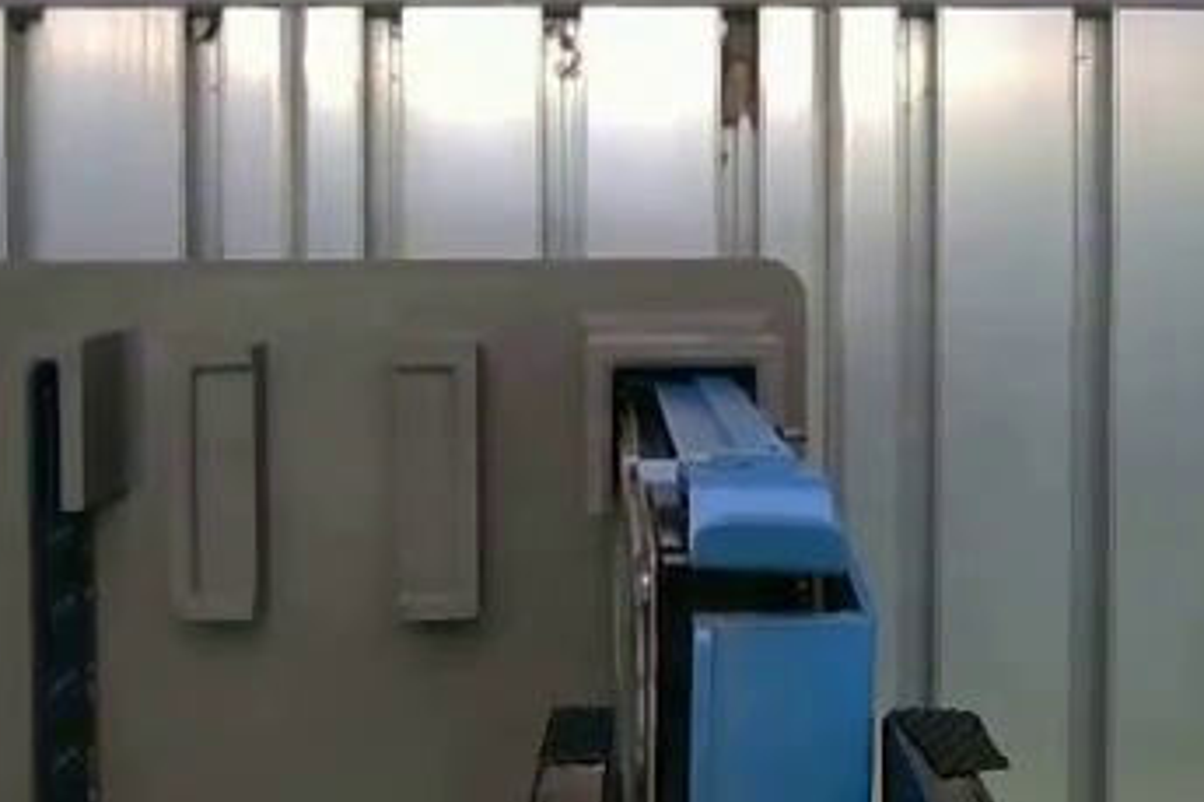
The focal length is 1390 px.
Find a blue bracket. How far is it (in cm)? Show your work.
Pixel: (785, 677)
Opposite edges: (695, 619), (869, 605)
Apparent size = sqrt((869 - 695)^2 + (619 - 605)^2) = 175 px
Physical size: about 2.0 cm
Distance from the camera = focal length * physical size / apparent size = 1390 * 2.0 / 175 = 15.9 cm
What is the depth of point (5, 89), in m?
0.308
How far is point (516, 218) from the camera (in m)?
0.310
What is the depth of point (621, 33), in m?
0.312
